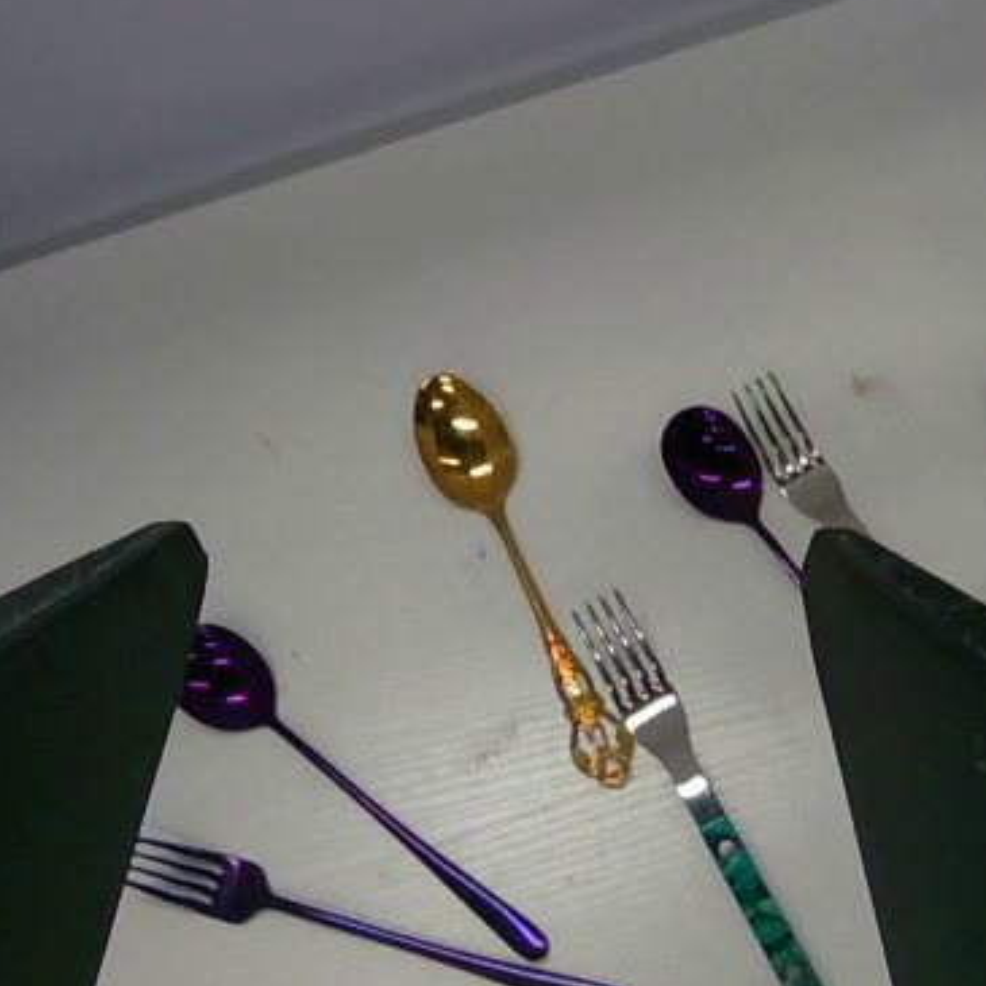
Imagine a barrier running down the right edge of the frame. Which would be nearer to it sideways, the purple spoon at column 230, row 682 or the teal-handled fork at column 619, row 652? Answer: The teal-handled fork
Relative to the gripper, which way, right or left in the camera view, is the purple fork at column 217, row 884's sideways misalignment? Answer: Left
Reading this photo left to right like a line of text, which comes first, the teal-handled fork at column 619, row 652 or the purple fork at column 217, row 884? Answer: The purple fork
